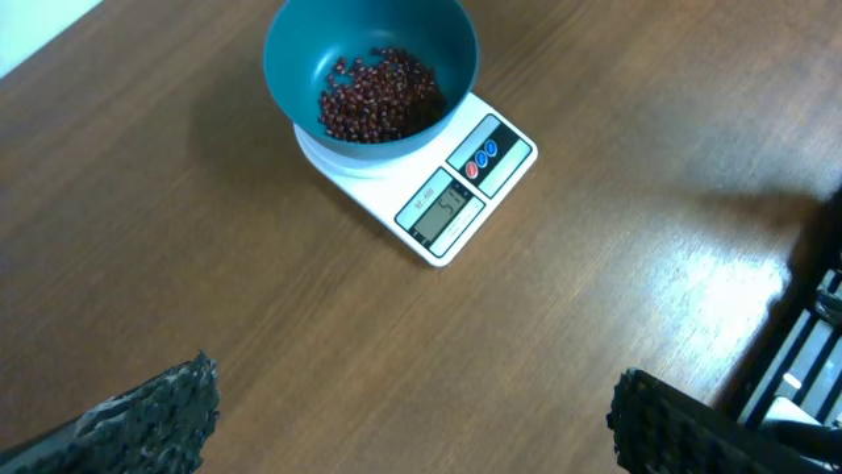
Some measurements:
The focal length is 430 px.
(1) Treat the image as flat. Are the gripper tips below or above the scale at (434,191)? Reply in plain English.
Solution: In the image, the gripper tips are below the scale at (434,191).
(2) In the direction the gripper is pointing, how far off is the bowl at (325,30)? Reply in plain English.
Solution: Roughly 354 mm ahead of the tips.
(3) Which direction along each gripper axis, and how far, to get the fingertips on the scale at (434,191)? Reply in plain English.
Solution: You'd move 12 mm to the right, 62 mm down and 299 mm forward.
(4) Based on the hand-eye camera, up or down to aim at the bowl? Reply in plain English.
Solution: Up, in the image.
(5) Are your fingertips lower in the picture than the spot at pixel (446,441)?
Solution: No.
